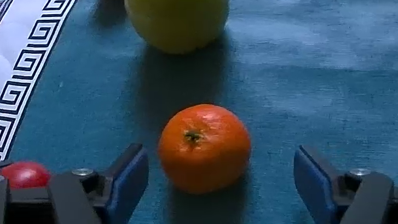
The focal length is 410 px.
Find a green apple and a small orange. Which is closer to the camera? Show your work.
Green apple: at (177, 1), depth ≈ 19.6 cm
Small orange: at (205, 147), depth ≈ 15.4 cm
Depths: 15.4 < 19.6
Answer: small orange
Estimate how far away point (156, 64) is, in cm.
22.6
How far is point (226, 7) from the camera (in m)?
0.21
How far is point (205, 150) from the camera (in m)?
0.15
